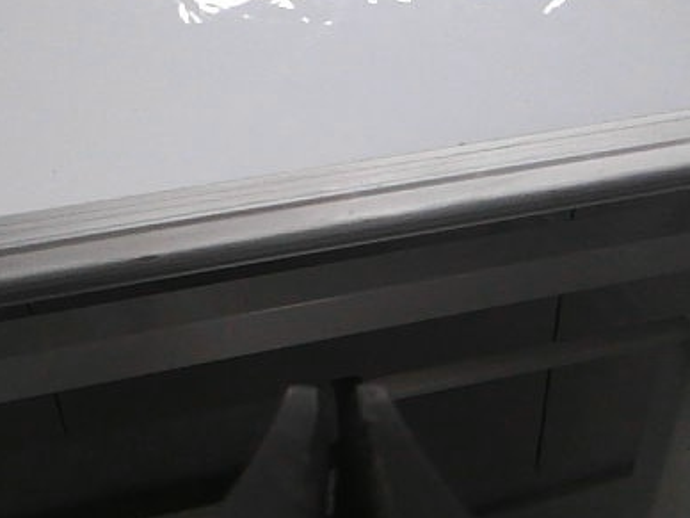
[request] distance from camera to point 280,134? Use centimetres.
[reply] 24.1
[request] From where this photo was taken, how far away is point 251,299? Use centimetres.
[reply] 26.0
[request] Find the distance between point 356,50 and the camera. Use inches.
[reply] 9.7
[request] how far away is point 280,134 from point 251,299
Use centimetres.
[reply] 5.1
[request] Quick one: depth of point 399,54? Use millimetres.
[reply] 250
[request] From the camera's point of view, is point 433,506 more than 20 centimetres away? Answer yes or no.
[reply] no
